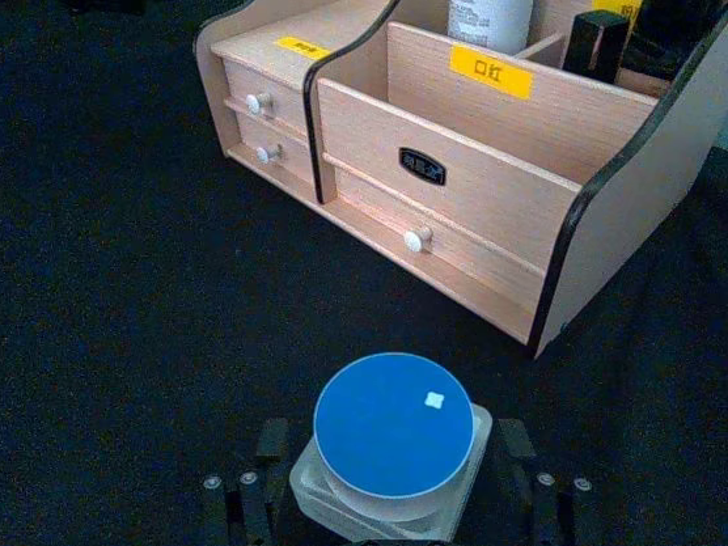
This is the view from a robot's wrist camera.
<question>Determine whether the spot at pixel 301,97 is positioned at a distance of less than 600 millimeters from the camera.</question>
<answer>yep</answer>
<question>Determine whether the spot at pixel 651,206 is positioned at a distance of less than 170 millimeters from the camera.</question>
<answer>nope</answer>
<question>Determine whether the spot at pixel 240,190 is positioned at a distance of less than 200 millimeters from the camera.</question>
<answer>nope</answer>
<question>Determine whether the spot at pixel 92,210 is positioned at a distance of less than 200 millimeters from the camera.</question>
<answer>nope</answer>
